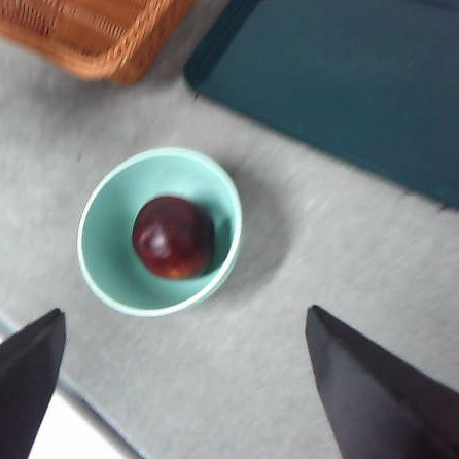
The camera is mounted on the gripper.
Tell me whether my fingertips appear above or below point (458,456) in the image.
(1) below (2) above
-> (2)
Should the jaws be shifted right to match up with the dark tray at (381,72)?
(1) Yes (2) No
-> (1)
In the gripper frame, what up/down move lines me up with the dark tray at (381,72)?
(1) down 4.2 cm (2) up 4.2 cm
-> (2)
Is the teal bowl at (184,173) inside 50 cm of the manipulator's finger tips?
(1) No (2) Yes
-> (2)
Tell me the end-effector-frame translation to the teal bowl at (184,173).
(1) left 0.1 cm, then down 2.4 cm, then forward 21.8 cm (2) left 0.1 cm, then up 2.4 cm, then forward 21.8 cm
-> (1)
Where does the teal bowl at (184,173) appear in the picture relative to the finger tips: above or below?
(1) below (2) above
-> (2)
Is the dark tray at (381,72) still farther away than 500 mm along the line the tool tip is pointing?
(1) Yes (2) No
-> (2)
